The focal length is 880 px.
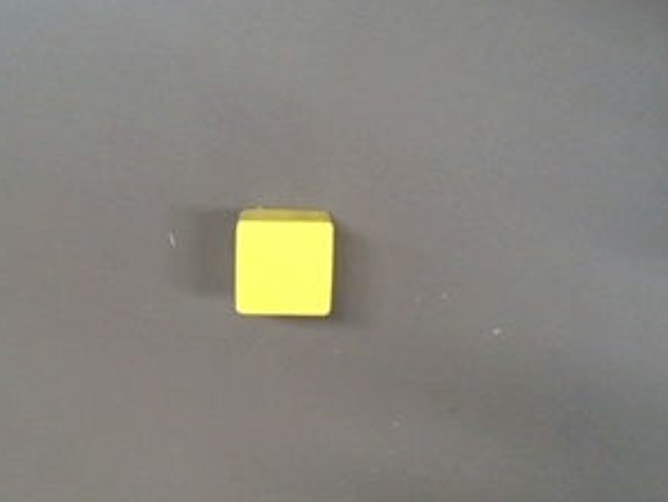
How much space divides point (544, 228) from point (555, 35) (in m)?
0.105

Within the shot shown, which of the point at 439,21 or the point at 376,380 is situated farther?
the point at 376,380

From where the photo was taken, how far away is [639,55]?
495 mm

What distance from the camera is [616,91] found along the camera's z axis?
498 millimetres

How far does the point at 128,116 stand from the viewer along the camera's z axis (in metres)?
0.489

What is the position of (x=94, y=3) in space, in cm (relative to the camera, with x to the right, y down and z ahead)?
(-13.3, -13.8, 47.8)

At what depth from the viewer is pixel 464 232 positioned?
50.8 centimetres

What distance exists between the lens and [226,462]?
526 mm

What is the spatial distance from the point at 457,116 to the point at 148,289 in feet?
0.657

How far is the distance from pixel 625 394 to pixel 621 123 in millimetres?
155

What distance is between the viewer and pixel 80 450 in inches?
20.52

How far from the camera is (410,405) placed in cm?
52.4

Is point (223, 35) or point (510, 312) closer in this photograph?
point (223, 35)

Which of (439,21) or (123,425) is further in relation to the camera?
(123,425)

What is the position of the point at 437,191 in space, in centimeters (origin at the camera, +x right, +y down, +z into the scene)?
(5.6, -3.3, 50.3)

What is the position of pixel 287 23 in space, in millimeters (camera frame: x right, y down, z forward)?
(-26, -124, 484)

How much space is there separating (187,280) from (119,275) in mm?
40

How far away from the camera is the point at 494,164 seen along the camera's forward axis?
1.647 feet

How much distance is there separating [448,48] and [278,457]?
0.838ft

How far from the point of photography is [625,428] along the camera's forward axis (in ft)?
1.738

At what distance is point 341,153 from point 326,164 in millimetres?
11
